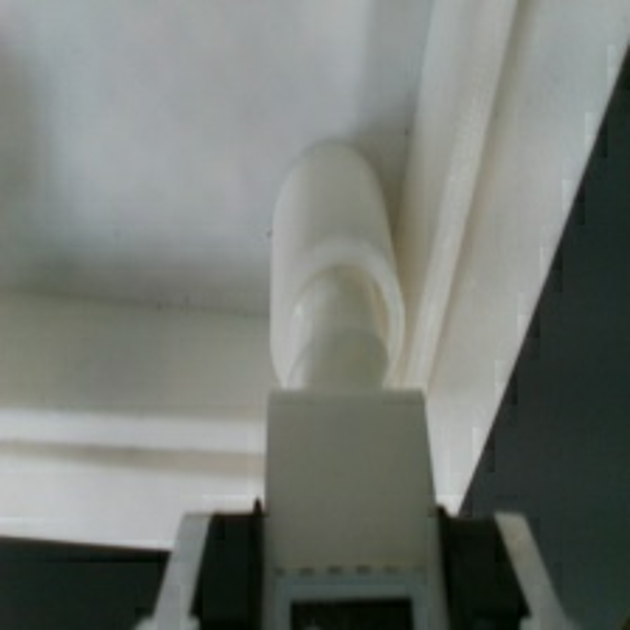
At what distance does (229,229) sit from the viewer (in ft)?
0.50

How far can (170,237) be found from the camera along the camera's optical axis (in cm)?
15.0

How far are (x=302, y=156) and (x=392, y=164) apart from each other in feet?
0.10

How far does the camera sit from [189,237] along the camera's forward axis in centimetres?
15.1

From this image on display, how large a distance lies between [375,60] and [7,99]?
0.354 feet

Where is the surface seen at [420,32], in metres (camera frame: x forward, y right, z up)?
(0.129, 0.029, 0.045)

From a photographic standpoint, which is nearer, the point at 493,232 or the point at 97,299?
the point at 493,232

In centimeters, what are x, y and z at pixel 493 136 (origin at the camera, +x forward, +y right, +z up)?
(11.4, 4.4, 2.5)

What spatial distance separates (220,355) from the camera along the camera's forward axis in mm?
157

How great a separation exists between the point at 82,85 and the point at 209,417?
0.223ft

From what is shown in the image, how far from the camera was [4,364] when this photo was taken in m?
0.14

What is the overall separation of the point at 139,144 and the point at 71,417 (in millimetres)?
53

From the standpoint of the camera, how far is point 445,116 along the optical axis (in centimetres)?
12.1

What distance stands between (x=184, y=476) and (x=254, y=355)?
0.03 meters

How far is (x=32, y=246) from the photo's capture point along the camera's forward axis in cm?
14.6

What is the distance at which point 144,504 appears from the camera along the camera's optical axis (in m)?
0.15

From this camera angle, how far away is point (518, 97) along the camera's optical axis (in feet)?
0.36

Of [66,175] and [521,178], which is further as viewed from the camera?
[66,175]

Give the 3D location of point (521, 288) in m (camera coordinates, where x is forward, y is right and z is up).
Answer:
(0.128, 0.058, 0.004)

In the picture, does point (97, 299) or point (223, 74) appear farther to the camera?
point (97, 299)

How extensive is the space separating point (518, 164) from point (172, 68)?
3.82 inches
